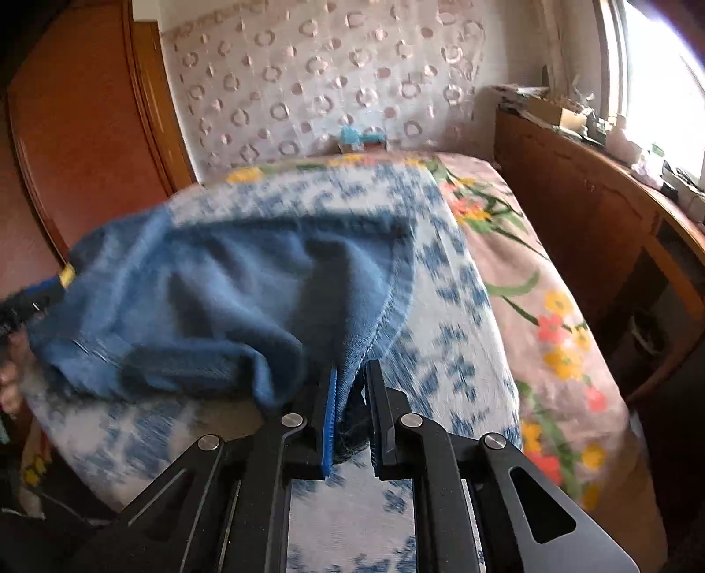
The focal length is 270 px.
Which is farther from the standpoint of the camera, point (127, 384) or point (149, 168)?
point (149, 168)

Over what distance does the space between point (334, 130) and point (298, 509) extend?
206.1 centimetres

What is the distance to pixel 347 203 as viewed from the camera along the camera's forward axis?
327 millimetres

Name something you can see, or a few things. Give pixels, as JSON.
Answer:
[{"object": "pant leg", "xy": [198, 287]}]

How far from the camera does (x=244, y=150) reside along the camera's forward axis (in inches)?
69.49

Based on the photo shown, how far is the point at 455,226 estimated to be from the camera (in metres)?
0.271

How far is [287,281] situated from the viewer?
197mm

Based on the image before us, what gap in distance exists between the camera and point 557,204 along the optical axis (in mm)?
1007

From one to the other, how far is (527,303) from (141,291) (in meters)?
0.667

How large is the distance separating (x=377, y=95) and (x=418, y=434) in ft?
6.640

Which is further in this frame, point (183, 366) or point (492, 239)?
point (492, 239)

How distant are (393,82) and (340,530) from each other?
2063mm

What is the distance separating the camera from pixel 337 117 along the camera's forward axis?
5.203 ft

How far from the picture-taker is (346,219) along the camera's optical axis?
0.231 metres

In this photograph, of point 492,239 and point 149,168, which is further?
point 149,168

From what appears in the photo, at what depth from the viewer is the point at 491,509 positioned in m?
0.048

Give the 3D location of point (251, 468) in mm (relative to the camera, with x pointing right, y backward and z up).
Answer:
(-25, -58, -42)

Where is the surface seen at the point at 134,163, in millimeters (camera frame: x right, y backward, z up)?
(-952, -824, 641)
